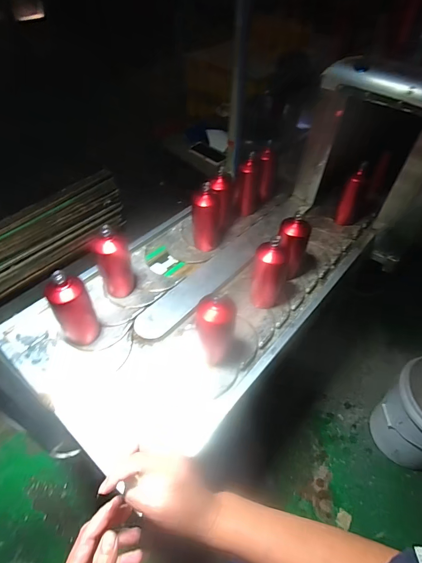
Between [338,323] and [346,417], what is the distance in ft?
1.418

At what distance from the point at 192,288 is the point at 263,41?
85.53 inches

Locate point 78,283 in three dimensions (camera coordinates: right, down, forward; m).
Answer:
(-0.281, 0.003, 0.703)

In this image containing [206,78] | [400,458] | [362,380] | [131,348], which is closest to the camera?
[131,348]

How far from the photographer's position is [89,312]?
754 mm

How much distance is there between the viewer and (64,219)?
5.591ft

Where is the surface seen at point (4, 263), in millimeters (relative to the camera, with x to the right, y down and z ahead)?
(-970, -86, 1565)

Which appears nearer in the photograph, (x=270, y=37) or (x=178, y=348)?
(x=178, y=348)

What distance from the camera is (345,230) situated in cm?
108.1

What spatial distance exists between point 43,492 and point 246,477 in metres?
0.723

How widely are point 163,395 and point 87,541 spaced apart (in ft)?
1.373

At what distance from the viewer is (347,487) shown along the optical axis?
1.235 m

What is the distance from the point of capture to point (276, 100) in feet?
5.925

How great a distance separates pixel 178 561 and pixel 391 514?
0.744 meters

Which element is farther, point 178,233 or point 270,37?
point 270,37

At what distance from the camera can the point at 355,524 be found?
1.139m

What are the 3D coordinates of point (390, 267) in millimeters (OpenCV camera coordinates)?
(596, -47, 1102)

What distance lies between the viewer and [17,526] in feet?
3.637

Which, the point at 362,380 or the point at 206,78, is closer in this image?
the point at 362,380

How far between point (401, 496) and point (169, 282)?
1137 mm

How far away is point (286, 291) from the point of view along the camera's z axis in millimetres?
923

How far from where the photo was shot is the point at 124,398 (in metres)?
0.740

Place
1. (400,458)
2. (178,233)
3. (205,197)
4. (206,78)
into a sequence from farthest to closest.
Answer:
(206,78)
(400,458)
(178,233)
(205,197)
